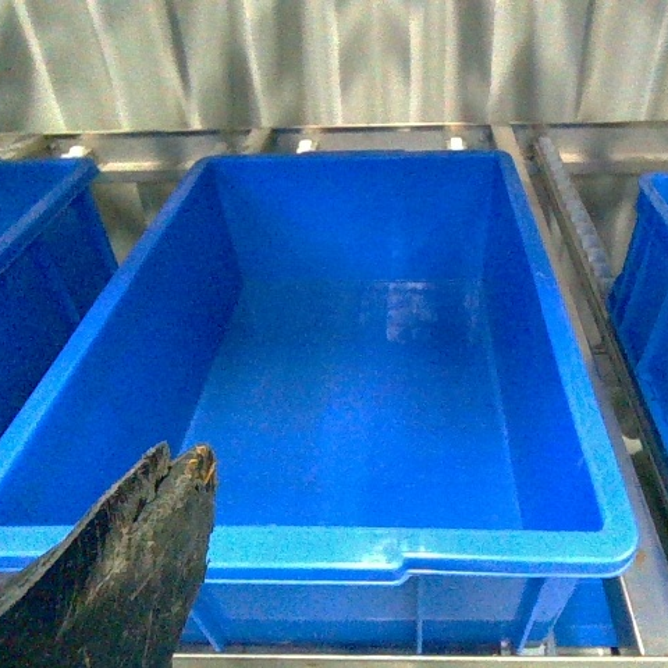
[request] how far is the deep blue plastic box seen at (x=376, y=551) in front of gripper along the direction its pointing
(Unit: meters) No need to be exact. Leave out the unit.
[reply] 0.10
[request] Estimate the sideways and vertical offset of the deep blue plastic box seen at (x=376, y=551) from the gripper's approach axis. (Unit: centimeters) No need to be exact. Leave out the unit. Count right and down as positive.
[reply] [-2, 15]
